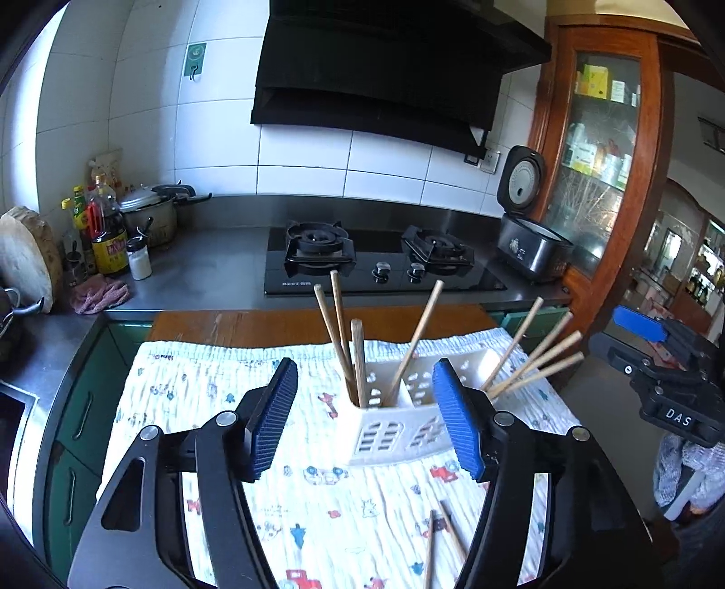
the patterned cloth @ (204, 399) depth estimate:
0.35 meters
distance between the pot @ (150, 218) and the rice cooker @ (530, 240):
1.22 meters
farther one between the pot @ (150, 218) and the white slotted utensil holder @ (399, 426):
The pot
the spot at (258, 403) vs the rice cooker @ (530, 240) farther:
The rice cooker @ (530, 240)
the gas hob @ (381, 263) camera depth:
0.78 meters
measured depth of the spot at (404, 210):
1.10 meters
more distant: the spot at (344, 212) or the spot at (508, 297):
The spot at (344, 212)
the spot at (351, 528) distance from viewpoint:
0.23 meters
